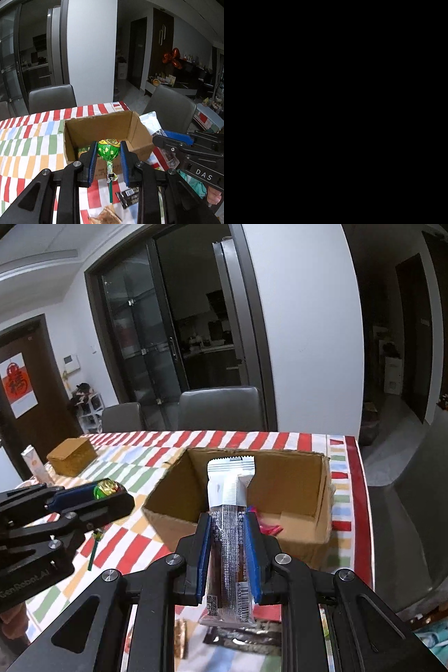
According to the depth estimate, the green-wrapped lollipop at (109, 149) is 10.5 centimeters from the camera.
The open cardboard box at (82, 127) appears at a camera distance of 32.7 centimeters.
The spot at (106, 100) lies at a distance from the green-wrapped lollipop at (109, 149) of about 148.4 centimeters.
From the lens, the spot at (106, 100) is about 157.0 centimeters away.
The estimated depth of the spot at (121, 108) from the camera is 65.4 centimeters.
